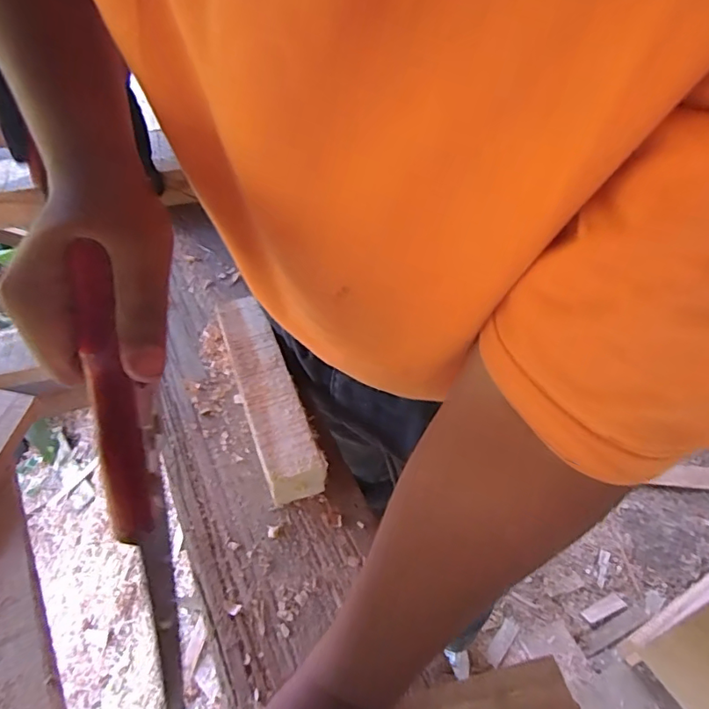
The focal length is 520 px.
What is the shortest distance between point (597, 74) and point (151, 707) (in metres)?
1.16

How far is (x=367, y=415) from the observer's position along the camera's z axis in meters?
0.48

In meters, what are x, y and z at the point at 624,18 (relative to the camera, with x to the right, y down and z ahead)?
(0.062, -0.077, 0.120)

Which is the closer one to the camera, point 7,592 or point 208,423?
point 7,592

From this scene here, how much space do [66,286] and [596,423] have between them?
9.07 inches

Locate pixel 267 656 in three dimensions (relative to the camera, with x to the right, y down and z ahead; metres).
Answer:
(-0.064, 0.221, 0.374)

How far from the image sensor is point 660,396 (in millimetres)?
172

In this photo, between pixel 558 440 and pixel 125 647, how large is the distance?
124.5cm

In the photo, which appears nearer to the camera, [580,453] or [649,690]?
[580,453]

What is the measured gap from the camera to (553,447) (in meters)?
0.20

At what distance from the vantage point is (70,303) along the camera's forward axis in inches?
9.16

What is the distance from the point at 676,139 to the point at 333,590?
0.38m

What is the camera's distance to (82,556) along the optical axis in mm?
1383

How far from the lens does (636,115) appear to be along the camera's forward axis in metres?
0.13

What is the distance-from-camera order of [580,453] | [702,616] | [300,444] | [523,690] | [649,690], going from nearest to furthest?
[580,453] → [523,690] → [300,444] → [702,616] → [649,690]

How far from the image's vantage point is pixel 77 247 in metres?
0.23

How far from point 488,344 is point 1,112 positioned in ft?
2.24

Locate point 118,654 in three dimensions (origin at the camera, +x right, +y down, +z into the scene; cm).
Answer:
(-51.9, 65.8, 111.7)

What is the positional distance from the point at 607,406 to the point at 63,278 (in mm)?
232

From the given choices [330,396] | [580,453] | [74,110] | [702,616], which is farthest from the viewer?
[702,616]

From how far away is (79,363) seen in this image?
23.3 cm

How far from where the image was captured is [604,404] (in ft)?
0.60
